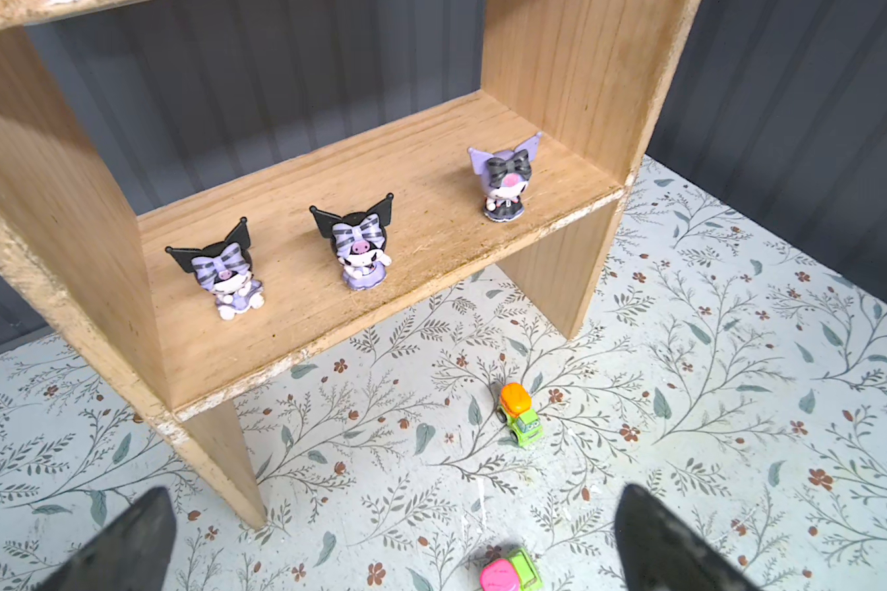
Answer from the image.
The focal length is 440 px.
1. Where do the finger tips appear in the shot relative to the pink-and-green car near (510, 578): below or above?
above
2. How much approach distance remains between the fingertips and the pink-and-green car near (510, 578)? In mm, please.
145mm
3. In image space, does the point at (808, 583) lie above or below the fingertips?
below
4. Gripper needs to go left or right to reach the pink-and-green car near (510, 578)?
right
